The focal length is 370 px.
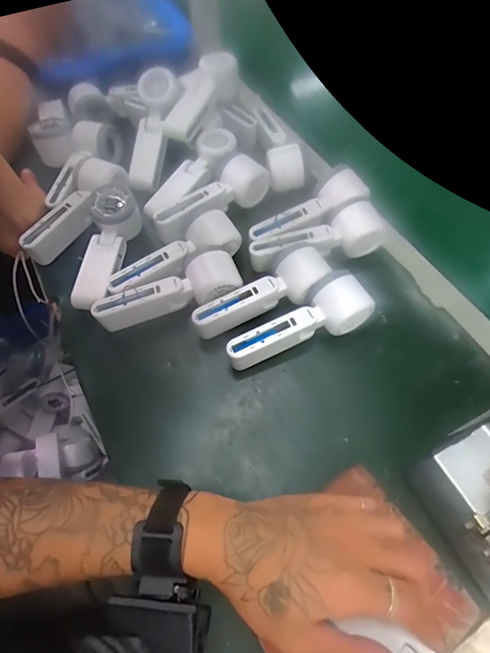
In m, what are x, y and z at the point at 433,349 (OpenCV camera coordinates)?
(0.210, 0.025, 0.408)

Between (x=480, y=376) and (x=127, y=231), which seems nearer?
(x=480, y=376)

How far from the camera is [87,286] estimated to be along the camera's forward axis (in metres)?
0.42

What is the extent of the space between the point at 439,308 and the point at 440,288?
2.9 centimetres

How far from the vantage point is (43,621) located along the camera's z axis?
39.7 cm

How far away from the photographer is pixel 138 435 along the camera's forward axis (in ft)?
1.22

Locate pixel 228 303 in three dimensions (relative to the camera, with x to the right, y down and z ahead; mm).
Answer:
(-18, -25, 400)

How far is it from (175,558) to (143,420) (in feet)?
0.50

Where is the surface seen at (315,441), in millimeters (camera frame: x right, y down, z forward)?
(71, 115, 366)

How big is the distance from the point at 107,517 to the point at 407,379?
12.41 inches

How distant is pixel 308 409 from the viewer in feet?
1.25

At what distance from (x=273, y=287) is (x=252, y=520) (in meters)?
0.23

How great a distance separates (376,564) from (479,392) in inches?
9.19

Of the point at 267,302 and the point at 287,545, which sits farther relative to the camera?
the point at 267,302

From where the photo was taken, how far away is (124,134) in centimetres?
58.6

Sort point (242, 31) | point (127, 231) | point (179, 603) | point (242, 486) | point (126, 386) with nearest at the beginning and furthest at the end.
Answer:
point (179, 603), point (242, 486), point (126, 386), point (127, 231), point (242, 31)

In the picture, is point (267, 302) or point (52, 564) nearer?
point (52, 564)

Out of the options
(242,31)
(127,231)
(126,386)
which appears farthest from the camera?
(242,31)

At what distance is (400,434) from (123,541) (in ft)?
0.88

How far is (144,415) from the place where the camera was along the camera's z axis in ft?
1.25

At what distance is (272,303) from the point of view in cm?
42.8

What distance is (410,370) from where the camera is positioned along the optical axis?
0.40 metres

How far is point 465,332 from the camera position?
1.358 feet
